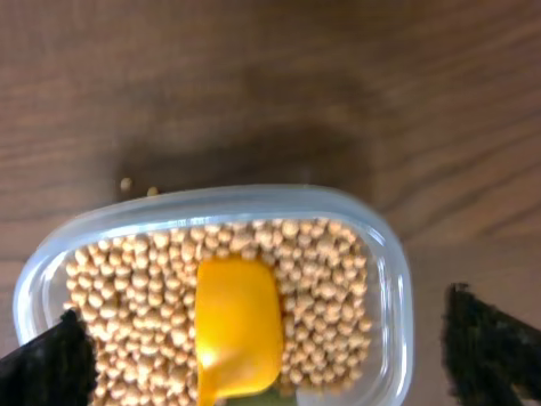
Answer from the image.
Operator: For the TCP to reach the yellow scoop @ (239, 342), what translation is needed in the TCP frame? Roughly is fine.
Robot: 0 inches to the left, 2 inches down and 2 inches forward
